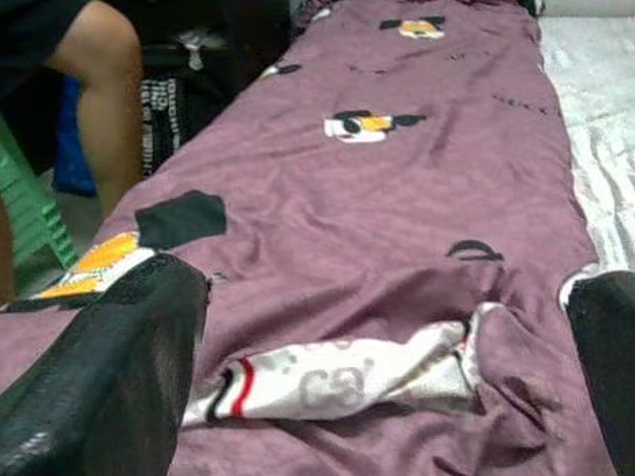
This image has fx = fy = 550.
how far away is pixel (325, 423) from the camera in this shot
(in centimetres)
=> 34.2cm
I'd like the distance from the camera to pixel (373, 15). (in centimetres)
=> 123.8cm
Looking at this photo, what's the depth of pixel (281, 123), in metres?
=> 0.786m
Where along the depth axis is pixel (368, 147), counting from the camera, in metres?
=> 0.695m
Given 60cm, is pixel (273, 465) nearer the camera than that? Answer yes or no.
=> yes
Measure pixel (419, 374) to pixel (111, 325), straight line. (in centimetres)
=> 30.0cm
